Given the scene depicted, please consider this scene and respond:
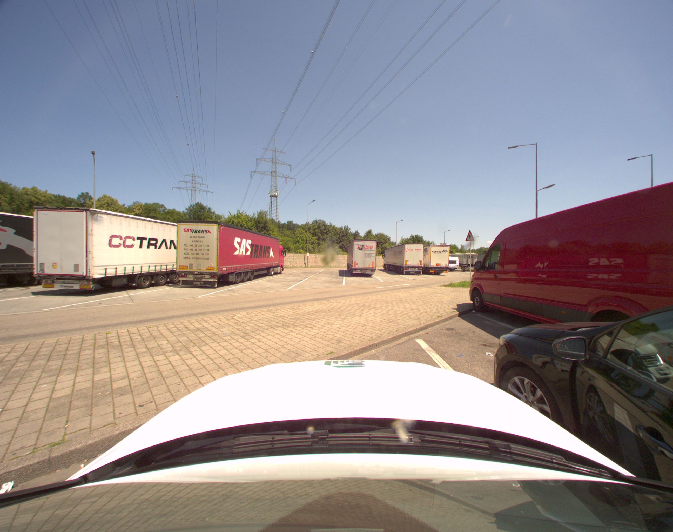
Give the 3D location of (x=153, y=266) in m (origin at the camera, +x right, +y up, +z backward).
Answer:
(-11.36, -0.12, -15.23)

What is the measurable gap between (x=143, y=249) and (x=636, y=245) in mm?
18863

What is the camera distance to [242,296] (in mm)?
12489

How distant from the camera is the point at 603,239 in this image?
3897 mm

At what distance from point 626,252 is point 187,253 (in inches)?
690

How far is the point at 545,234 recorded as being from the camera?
203 inches

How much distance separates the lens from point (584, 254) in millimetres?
4197

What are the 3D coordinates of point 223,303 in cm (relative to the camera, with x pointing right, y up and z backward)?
(-463, -151, -987)

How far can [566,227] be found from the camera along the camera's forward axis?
4.63 meters

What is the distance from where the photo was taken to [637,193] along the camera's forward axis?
11.4 feet

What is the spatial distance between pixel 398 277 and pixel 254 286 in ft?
52.1

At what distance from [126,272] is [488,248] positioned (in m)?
16.8

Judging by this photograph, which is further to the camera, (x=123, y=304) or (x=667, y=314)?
(x=123, y=304)

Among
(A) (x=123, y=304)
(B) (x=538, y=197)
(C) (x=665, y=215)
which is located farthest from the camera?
(B) (x=538, y=197)

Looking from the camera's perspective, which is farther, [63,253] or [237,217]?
[237,217]

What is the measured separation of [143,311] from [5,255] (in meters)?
12.5

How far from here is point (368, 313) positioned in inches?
282

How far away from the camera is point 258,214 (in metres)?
44.9

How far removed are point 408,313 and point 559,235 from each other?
384cm

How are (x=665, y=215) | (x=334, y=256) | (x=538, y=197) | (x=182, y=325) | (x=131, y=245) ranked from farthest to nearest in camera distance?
(x=334, y=256), (x=538, y=197), (x=131, y=245), (x=182, y=325), (x=665, y=215)

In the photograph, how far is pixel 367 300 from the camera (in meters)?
9.63

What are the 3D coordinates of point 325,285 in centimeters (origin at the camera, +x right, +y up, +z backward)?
(-109, -152, -1811)

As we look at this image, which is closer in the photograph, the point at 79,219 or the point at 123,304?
the point at 123,304
